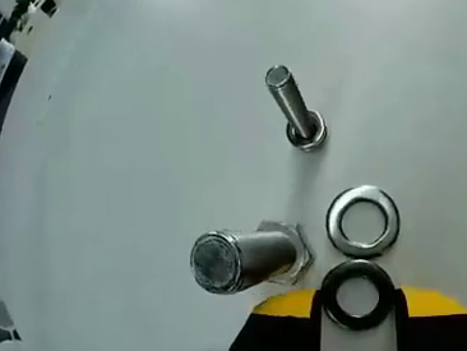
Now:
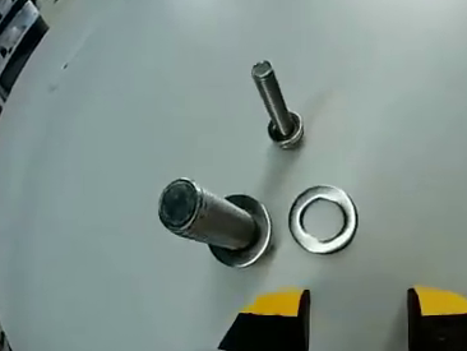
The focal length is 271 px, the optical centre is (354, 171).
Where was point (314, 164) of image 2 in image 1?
[344, 163]
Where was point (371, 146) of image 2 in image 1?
[400, 135]
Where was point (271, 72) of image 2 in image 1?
[289, 78]
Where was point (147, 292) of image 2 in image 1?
[188, 324]
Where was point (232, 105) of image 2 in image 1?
[240, 110]
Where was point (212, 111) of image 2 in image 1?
[218, 120]
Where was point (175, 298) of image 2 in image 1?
[219, 325]
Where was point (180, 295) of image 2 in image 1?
[224, 321]
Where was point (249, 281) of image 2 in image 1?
hidden
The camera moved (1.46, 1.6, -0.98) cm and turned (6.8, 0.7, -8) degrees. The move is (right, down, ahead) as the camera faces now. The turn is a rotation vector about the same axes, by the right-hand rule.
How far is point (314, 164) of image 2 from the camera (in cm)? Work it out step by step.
Match in image 1: (344, 163)
Lens distortion: small
Corrected for the turn = (344, 163) rotated by (-6.8, -0.7, 8) degrees = (340, 194)
Parallax in y = 194 - 164 = 30 px
Pixels from centre = 194 - 171 = 23 px
Depth = (focal length * move down - pixels from centre * move ahead) / parallax = (271 * 1.6 - 23 * (-0.98)) / 30 = (433.6 - (-22.54)) / 30 = 456.14 / 30 = 15.2 cm
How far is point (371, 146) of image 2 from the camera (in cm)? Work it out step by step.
Match in image 1: (400, 135)
Lens distortion: small
Corrected for the turn = (400, 135) rotated by (-6.8, -0.7, 8) degrees = (399, 174)
Parallax in x = 399 - 371 = 28 px
Pixels from centre = 399 - 354 = 45 px
Depth = (focal length * move right - pixels from centre * move ahead) / parallax = (271 * 1.46 - 45 * (-0.98)) / 28 = (395.66 - (-44.1)) / 28 = 439.76 / 28 = 15.7 cm
